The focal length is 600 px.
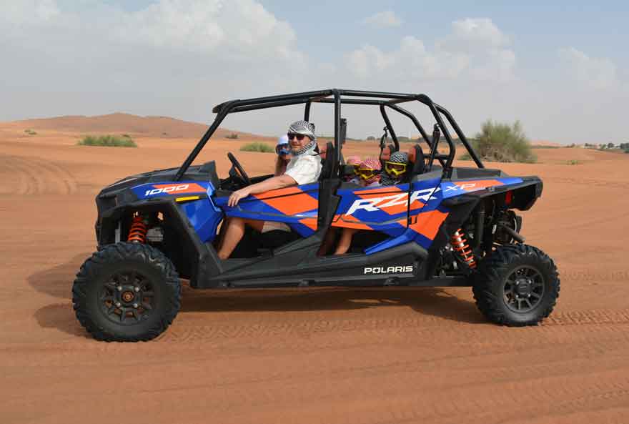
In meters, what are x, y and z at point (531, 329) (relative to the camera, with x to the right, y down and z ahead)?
(1.70, 0.92, 4.71)

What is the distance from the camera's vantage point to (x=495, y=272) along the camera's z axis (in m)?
4.75

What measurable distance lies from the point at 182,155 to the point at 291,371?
20.6 metres

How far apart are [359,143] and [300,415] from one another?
4549 centimetres

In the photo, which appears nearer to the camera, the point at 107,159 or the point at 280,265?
the point at 280,265

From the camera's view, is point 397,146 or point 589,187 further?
point 589,187

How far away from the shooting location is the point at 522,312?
4.82 metres

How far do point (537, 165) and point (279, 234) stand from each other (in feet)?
58.8

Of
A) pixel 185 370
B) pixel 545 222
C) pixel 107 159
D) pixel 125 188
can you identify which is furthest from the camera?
pixel 107 159

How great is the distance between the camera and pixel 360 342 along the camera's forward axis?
436 cm

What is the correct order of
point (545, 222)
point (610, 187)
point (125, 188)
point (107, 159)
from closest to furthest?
point (125, 188) → point (545, 222) → point (610, 187) → point (107, 159)

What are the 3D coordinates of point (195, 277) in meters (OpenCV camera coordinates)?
(-0.91, 0.50, 4.58)

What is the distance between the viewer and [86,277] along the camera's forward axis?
4266 mm

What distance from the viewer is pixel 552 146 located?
64.7 metres

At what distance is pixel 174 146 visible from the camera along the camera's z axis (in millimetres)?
33031

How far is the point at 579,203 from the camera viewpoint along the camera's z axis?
40.5 ft

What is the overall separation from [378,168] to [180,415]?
2.92 metres

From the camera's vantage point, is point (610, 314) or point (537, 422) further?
point (610, 314)

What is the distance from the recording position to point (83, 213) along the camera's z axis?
35.8 ft

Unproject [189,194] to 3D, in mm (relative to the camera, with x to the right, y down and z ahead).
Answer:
(-942, -129, 4508)

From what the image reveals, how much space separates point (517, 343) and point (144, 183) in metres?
3.05

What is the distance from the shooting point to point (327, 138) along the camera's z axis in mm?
4926

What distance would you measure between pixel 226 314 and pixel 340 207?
1380mm
